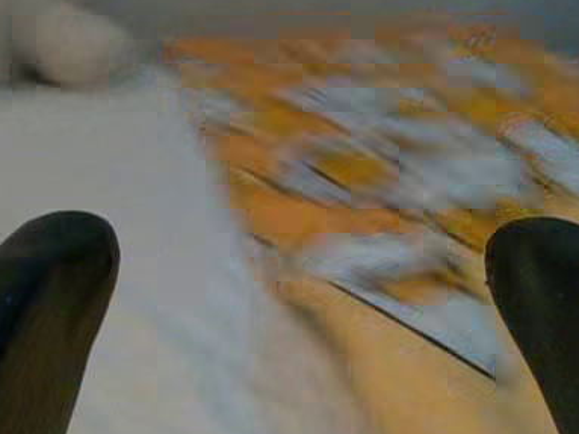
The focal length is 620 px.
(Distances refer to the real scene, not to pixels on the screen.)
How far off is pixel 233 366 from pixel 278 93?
640mm

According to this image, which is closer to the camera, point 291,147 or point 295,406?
point 295,406

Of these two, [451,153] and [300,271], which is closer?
[300,271]

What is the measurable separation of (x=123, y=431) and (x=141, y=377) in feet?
0.17

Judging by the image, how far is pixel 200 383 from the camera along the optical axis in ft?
1.46

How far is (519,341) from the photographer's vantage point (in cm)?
10.1

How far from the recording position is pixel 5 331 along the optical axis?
65 millimetres

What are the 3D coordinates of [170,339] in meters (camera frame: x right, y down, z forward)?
(-0.094, 0.096, 0.487)

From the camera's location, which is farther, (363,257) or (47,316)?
(363,257)

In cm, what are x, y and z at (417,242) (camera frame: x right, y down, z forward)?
(11.8, 2.3, 57.9)

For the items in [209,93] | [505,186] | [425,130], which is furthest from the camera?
[209,93]

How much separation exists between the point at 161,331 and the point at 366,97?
604 mm

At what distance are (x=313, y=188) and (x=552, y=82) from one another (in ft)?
1.82

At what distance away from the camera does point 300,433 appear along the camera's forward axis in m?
0.40

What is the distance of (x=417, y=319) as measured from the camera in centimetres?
48.3

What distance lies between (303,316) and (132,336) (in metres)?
0.14

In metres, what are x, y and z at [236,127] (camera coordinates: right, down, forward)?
(-0.076, -0.127, 0.873)

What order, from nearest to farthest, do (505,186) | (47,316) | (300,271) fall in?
1. (47,316)
2. (300,271)
3. (505,186)

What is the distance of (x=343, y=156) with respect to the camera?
77.4 centimetres

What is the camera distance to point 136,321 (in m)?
0.51

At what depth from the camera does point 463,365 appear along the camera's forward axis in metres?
0.37

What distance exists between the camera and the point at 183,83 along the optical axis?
1.09 metres

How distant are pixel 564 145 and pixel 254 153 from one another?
39.4 centimetres
